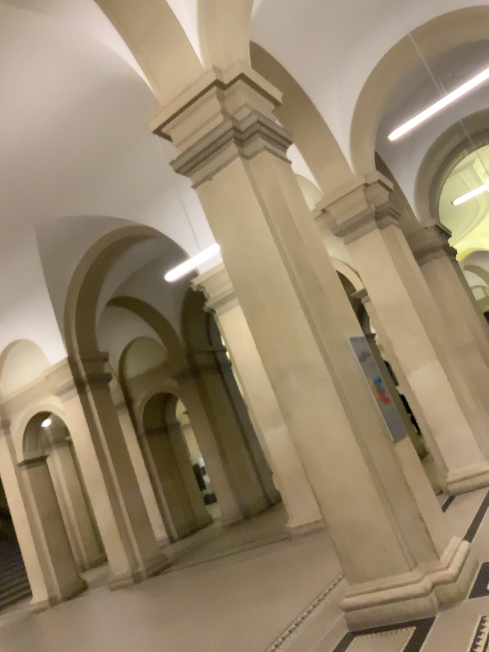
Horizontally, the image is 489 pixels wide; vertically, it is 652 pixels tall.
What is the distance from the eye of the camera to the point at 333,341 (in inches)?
178

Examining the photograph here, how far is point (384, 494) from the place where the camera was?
166 inches

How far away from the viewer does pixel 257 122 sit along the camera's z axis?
16.3ft

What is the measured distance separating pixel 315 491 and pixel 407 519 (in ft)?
2.38

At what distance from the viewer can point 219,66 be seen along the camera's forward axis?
4.89m

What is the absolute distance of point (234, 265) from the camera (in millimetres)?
4871

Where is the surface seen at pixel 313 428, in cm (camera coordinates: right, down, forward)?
(57, 88, 443)

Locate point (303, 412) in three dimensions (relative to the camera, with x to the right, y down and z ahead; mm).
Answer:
(491, 766, 4488)

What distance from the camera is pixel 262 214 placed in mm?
4770

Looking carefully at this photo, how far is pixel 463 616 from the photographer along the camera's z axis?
3.66 meters

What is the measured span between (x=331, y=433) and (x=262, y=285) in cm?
136

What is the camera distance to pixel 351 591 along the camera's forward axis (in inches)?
167

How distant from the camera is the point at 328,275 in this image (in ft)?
15.9

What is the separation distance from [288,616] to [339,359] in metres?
2.37

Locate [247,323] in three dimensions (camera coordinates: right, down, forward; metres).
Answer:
(0.03, 0.04, 4.83)
